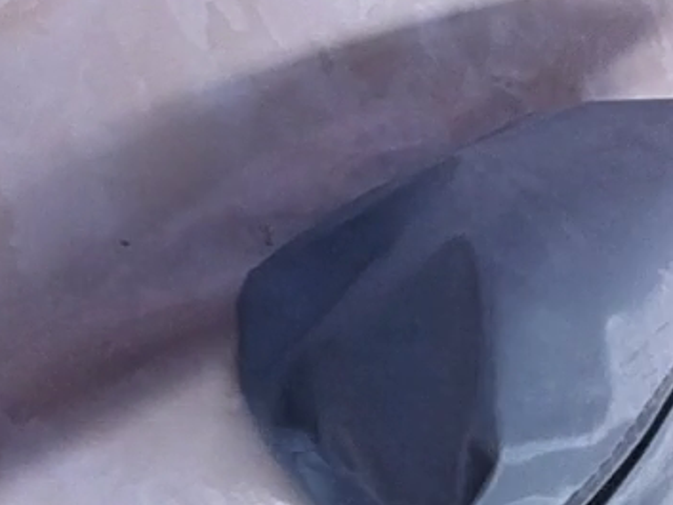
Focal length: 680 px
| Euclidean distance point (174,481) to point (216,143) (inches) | 3.3 |
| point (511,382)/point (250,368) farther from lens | point (250,368) |
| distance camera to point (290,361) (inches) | 5.8 |
